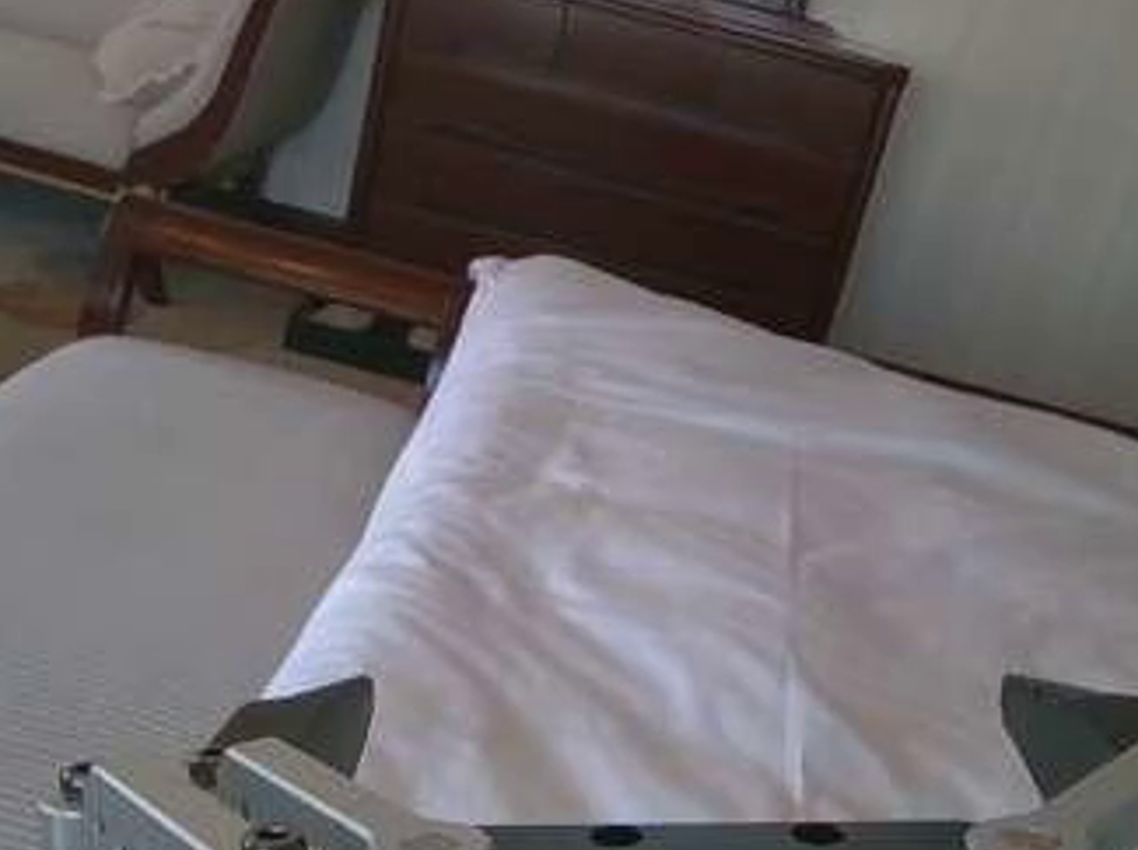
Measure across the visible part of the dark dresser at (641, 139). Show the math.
Actual size ~ 112.6 cm
Edges: (377, 90), (870, 182)
Size in the image = sqrt((870 - 377)**2 + (182 - 90)**2) = 502 px
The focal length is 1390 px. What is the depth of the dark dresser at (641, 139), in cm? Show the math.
Depth = focal length * actual size / size in the image = 1390 * 112.6 / 502 = 311.8 cm
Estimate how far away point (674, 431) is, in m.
1.29
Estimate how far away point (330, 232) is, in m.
3.55
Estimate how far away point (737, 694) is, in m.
0.89
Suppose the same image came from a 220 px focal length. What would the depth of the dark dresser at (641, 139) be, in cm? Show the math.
Depth = focal length * actual size / size in the image = 220 * 112.6 / 502 = 49.3 cm
